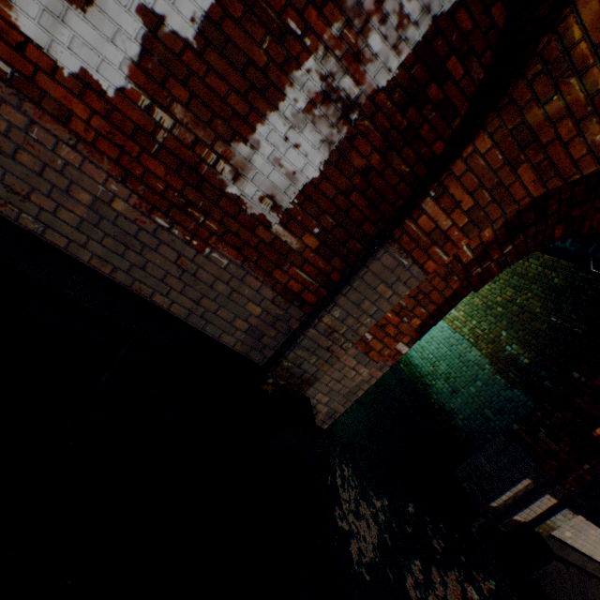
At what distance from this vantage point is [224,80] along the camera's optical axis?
184 centimetres

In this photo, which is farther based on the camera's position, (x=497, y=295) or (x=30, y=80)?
(x=497, y=295)

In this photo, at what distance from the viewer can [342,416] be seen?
518cm

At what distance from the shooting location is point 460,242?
2.26 m

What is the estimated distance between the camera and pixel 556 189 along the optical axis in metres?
2.30

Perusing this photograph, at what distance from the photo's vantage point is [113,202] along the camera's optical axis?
204 centimetres

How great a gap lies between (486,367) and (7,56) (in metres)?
7.77

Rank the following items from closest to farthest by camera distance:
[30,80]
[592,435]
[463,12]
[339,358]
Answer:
[30,80], [463,12], [339,358], [592,435]

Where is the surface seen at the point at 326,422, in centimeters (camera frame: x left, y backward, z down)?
(-29, -327, 133)

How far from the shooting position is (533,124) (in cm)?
185

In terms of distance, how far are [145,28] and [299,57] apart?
881 mm

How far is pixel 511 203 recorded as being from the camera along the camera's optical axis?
2.14 meters

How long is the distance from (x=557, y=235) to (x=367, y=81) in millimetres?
2152

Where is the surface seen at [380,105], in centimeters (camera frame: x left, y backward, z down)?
(-54, -201, -131)

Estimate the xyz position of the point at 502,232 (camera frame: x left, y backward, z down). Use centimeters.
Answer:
(-162, -239, -54)

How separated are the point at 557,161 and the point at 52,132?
3.21m

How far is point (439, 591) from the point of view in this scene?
346 cm

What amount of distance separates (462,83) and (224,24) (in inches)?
61.7

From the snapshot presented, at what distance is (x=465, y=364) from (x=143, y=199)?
7032mm

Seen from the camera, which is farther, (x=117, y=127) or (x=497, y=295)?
(x=497, y=295)

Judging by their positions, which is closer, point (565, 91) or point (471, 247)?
point (565, 91)

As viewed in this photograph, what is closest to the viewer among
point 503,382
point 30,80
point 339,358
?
point 30,80

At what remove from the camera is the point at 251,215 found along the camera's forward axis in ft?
7.21
